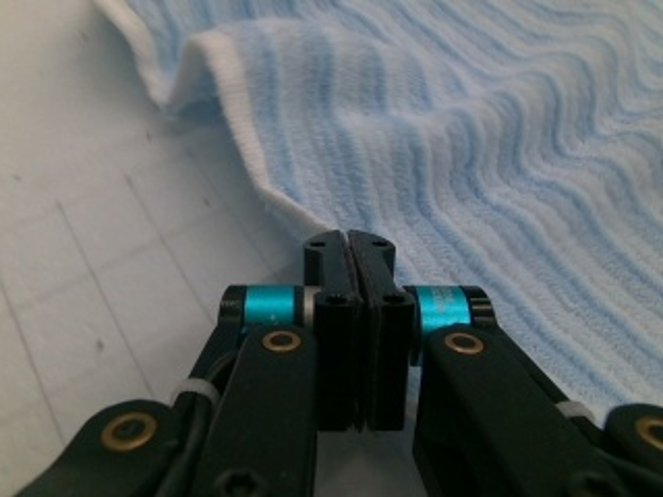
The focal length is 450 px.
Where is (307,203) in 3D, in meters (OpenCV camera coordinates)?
(-0.006, -0.011, 0.111)

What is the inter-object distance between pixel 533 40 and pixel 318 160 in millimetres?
121

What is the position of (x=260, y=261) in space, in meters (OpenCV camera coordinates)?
(-0.019, 0.004, 0.117)

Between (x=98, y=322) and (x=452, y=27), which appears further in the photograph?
(x=452, y=27)

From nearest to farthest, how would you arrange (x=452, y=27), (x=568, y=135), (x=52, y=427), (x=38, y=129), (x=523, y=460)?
(x=523, y=460) → (x=52, y=427) → (x=38, y=129) → (x=568, y=135) → (x=452, y=27)

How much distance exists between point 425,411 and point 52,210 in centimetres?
10.8

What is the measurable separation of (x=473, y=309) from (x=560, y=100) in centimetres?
11.5

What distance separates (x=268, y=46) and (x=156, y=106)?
0.043 metres

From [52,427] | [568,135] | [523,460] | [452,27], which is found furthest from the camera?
[452,27]

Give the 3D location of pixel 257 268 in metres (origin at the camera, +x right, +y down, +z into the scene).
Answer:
(-0.020, 0.005, 0.117)

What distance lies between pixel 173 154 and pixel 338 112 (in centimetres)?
5.3

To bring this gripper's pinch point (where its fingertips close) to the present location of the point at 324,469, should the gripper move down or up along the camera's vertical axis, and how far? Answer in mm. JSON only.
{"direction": "down", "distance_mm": 41}

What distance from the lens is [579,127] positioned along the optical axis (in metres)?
0.163

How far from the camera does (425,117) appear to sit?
0.147 m

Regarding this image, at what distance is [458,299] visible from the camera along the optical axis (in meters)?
0.085

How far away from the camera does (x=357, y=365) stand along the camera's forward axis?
0.081m

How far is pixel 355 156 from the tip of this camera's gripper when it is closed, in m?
0.032

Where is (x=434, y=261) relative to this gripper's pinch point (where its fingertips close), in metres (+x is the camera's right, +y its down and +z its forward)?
(0.023, -0.003, 0.003)

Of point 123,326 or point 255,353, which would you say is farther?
point 123,326

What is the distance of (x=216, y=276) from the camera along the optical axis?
0.378 ft

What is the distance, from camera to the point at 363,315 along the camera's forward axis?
3.16 inches

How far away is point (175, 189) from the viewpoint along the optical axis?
0.127 m

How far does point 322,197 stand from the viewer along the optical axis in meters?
0.114

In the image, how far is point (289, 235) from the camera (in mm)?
109

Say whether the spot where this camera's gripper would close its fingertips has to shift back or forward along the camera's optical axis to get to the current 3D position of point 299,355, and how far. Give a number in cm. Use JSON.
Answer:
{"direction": "back", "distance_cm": 4.5}

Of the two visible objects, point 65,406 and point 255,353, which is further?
point 65,406

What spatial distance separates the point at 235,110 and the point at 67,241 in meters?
0.058
